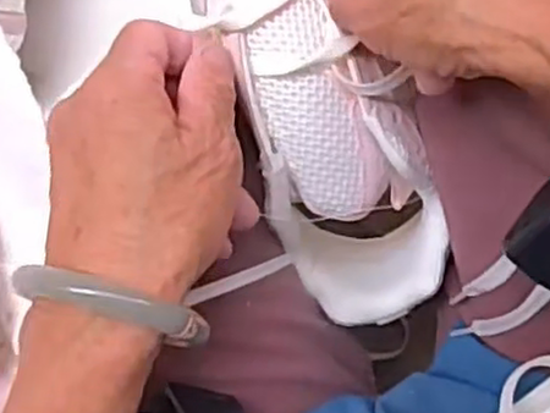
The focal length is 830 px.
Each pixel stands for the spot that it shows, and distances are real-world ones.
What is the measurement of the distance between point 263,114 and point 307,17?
4.4cm

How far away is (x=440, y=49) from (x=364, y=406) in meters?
0.20

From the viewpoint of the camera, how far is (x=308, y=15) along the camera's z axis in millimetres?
336

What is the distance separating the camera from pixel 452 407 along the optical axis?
0.38 meters

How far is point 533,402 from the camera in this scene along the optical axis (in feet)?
1.09

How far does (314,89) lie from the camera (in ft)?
1.12

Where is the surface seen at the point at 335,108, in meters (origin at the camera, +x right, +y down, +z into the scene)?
(0.025, -0.041, 0.345)

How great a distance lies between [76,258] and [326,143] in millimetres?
116

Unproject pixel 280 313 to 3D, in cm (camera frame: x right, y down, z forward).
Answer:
(0.3, 4.5, 37.0)

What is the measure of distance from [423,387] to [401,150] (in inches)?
4.58

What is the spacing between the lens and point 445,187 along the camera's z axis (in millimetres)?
359

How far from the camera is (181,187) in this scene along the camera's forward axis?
0.29 meters

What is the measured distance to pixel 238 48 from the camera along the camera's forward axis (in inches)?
13.31

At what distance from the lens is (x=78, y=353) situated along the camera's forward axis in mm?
271

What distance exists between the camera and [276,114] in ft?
1.14

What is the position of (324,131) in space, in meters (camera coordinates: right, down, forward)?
(0.021, -0.031, 0.348)
